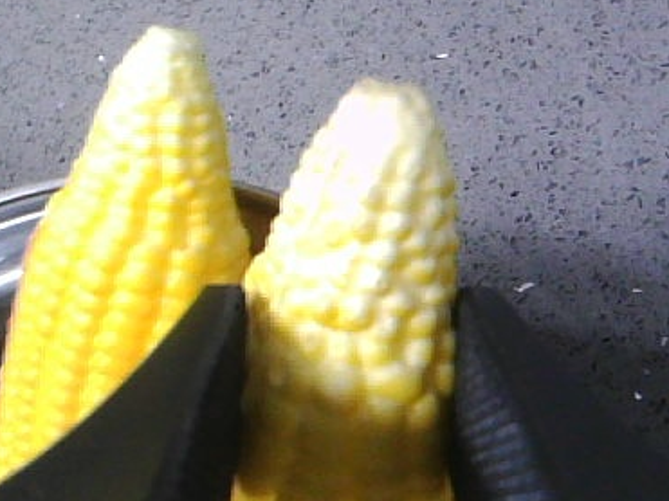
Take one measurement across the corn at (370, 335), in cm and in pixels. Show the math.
True size ≈ 2.4 cm
Endpoints: (249, 335), (451, 335)
Apparent size = 451 - 249 = 202 px
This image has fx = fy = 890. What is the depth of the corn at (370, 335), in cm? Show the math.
Depth = focal length × true size / apparent size = 890 × 2.4 / 202 = 10.6 cm
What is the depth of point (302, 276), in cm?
10.6
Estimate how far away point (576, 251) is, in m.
0.295
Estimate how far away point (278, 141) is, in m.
0.358
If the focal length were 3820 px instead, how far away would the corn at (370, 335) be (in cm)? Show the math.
Depth = focal length × true size / apparent size = 3820 × 2.4 / 202 = 45.4 cm
